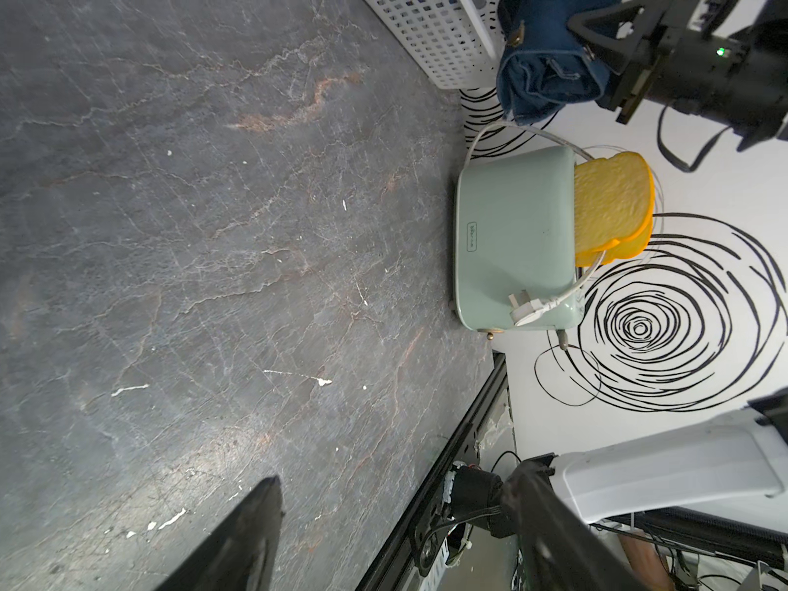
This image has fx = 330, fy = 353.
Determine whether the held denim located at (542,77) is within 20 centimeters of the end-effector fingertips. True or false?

False.

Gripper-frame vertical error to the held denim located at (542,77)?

Up by 12.7 centimeters.

